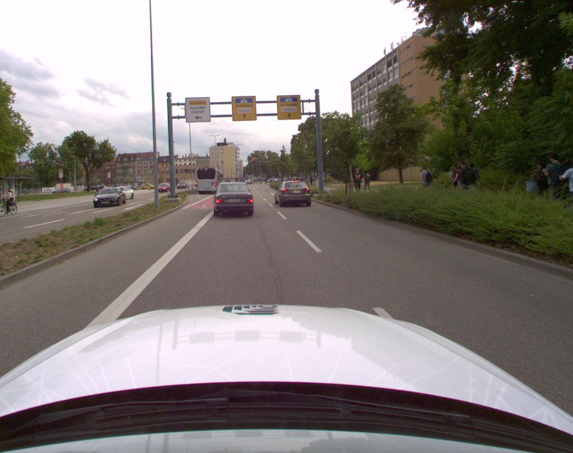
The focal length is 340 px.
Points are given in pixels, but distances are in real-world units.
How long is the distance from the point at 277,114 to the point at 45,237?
58.9 ft

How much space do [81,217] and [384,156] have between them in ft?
103

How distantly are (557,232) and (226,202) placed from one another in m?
9.68

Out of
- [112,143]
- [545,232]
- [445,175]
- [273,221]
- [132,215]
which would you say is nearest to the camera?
[545,232]

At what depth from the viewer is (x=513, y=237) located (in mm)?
6956

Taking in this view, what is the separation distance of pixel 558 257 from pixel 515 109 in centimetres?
2756

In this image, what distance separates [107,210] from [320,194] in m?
14.0

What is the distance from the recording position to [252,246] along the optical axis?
7.68 metres

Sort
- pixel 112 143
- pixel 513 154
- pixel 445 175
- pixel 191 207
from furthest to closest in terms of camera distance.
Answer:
pixel 112 143 → pixel 445 175 → pixel 191 207 → pixel 513 154

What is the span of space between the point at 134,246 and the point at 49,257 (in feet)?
6.17

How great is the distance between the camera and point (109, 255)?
6624mm

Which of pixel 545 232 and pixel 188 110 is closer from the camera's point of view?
pixel 545 232

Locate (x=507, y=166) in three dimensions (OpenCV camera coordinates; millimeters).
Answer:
(9316, -2645, 15469)

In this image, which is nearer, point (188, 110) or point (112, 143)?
point (188, 110)

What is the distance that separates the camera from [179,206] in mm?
18257

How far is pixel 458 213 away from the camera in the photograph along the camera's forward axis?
7.87 metres

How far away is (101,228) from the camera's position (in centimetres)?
971

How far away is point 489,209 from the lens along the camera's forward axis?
23.9ft

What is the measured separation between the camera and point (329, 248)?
7407 mm

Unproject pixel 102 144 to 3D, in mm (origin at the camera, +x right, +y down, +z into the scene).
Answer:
(-32845, -14137, 54975)

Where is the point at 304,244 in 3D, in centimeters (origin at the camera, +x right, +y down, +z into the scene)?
(36, 38, 795)

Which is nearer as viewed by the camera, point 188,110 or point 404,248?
point 404,248

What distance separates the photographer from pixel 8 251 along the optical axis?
22.3 ft
